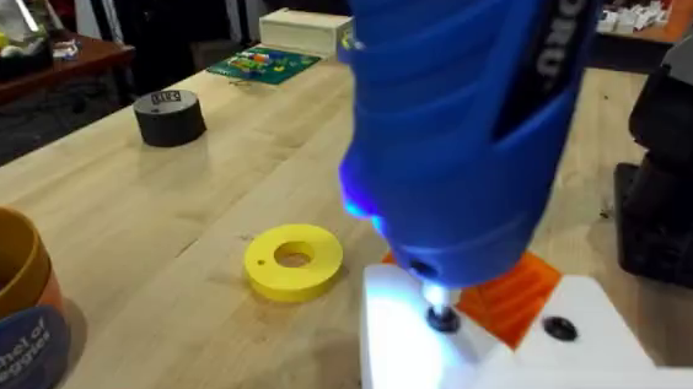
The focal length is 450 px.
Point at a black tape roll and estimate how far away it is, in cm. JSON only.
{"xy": [171, 123], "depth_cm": 59.3}
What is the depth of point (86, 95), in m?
3.281
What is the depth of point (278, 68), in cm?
85.9
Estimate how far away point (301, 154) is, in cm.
59.1
